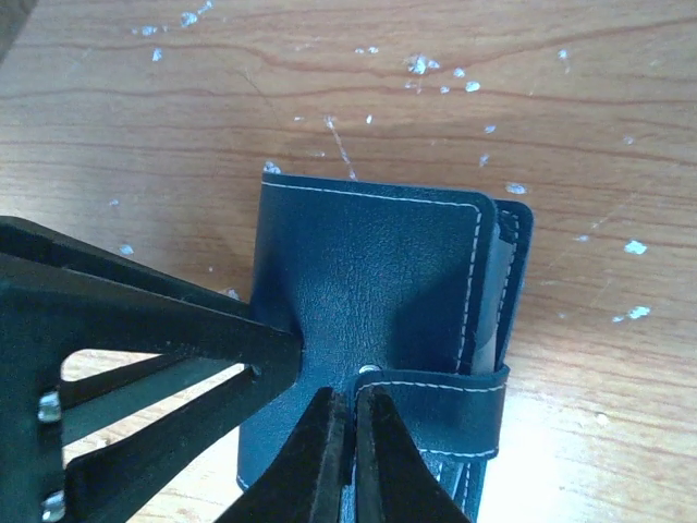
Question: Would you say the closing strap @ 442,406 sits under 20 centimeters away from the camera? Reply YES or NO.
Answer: YES.

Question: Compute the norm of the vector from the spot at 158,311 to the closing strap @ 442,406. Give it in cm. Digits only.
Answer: 6.7

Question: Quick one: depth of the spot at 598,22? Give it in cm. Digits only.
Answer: 11.0

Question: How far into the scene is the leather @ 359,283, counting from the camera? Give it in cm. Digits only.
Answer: 11.4

